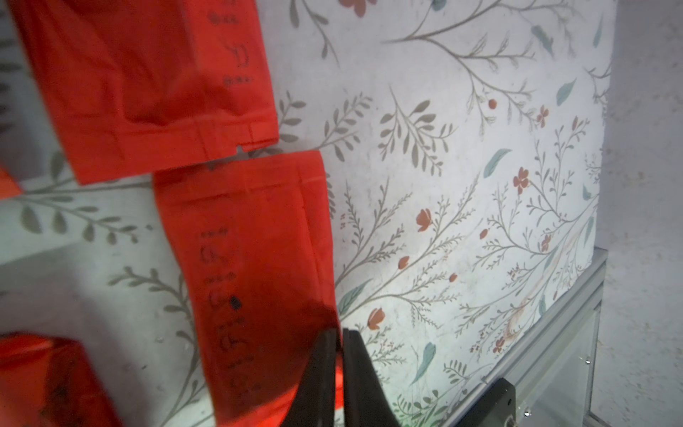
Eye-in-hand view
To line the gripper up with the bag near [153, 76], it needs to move 4.8 cm to the left.
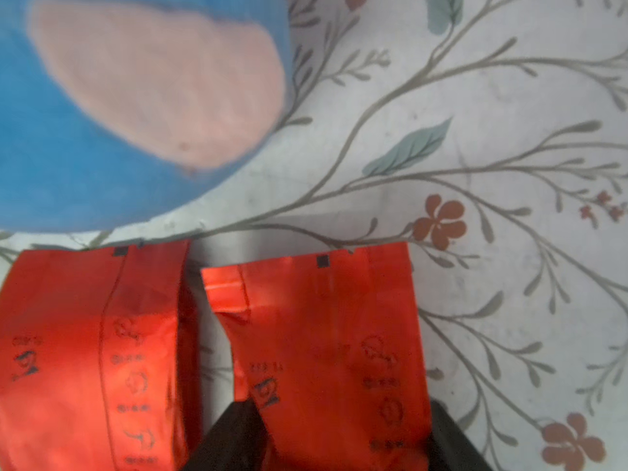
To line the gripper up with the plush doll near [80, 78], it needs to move 2.7 cm to the left.
